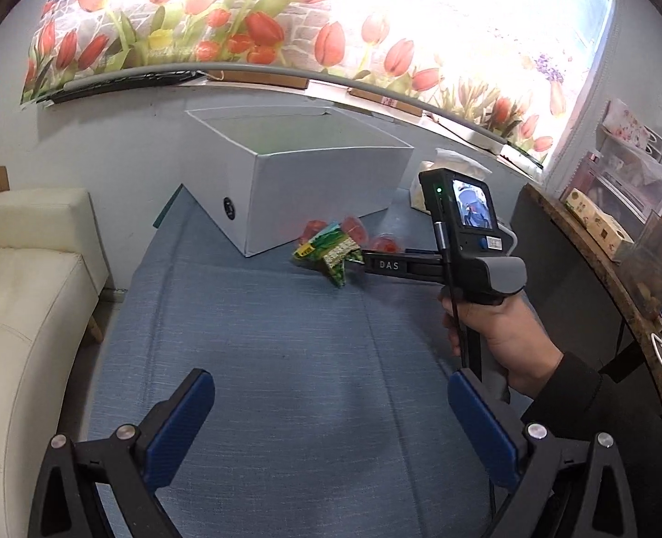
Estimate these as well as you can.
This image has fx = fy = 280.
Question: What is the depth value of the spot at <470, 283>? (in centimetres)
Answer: 19.8 centimetres

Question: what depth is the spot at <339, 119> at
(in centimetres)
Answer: 48.6 centimetres

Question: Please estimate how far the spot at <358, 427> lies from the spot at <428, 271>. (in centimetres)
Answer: 14.0 centimetres

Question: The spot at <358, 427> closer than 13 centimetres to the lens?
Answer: no

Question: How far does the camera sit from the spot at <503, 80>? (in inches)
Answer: 19.5 inches

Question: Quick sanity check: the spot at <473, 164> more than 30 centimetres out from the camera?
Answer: yes

